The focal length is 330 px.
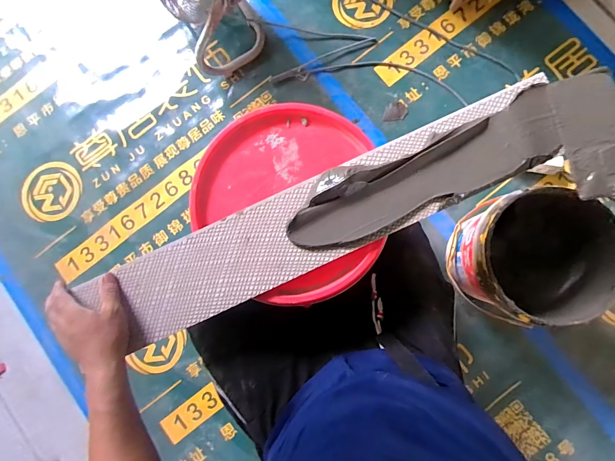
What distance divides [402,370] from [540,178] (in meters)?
0.630

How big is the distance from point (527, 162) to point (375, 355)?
0.365m

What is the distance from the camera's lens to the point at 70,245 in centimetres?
87.8

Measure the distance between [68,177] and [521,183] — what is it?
3.863ft

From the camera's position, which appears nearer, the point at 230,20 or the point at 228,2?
the point at 228,2

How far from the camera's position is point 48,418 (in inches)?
36.78

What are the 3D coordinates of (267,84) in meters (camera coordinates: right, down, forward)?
(-0.108, -0.392, 0.887)

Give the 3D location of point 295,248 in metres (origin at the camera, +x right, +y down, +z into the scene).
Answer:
(-0.018, 0.026, 0.483)

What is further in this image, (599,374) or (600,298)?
(599,374)

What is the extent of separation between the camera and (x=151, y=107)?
88.2cm

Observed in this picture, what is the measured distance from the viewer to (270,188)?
1.720 feet

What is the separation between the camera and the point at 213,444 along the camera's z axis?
795mm

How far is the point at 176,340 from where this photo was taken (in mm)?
805

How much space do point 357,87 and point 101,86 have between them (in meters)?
0.690

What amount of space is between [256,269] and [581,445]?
34.57 inches

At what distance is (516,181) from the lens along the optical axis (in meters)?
0.815

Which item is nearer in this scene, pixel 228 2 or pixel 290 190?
pixel 290 190

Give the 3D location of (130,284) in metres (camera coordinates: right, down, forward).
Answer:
(-0.262, 0.080, 0.490)

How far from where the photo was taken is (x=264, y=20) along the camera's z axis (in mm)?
888

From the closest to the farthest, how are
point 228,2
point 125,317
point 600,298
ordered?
point 125,317
point 600,298
point 228,2

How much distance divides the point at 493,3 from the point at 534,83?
1.797 ft

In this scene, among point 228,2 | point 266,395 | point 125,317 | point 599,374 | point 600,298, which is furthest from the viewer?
point 599,374

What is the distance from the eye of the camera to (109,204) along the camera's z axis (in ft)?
2.833
